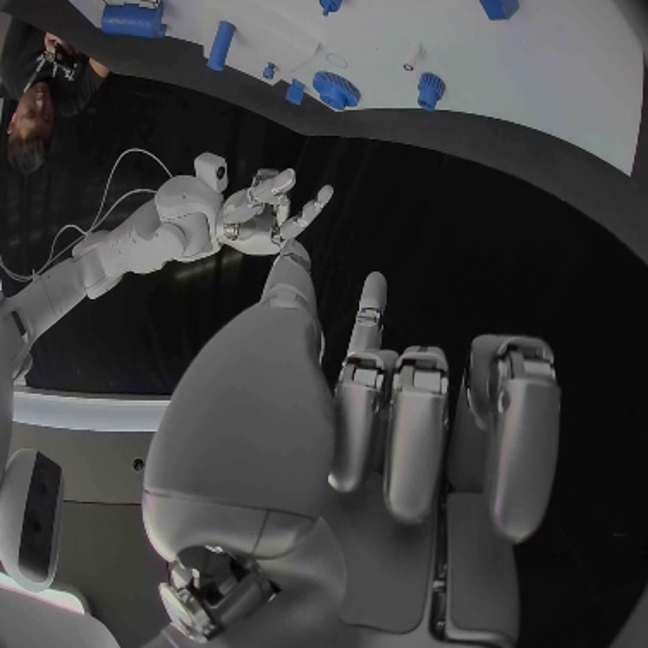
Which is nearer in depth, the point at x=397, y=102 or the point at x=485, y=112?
the point at x=485, y=112

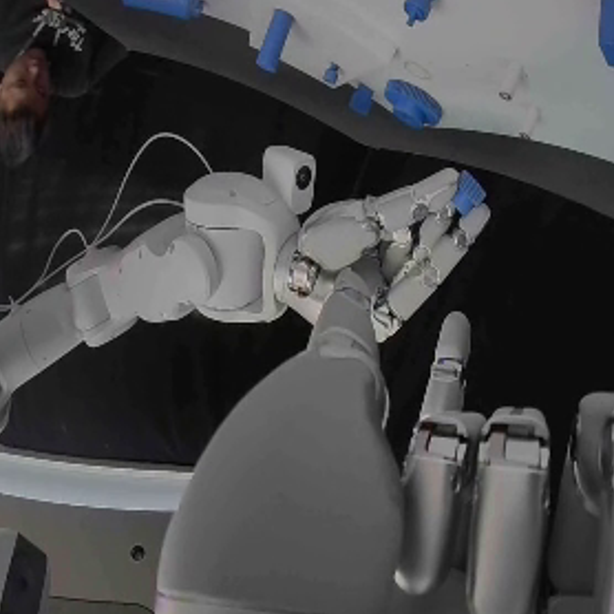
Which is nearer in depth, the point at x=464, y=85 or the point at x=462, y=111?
the point at x=464, y=85

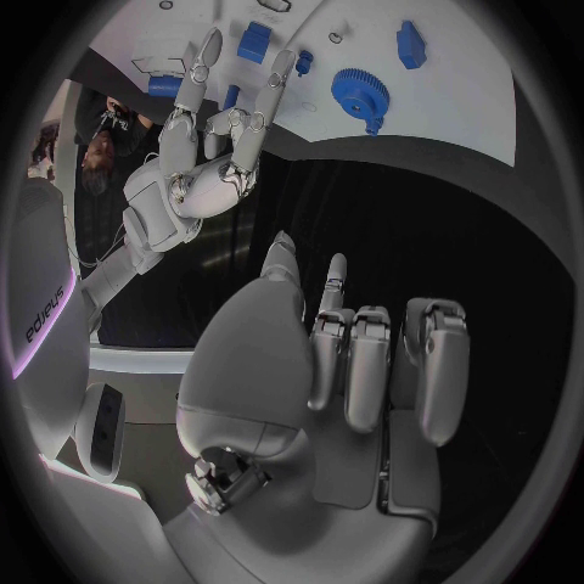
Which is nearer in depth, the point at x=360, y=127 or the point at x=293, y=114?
the point at x=360, y=127

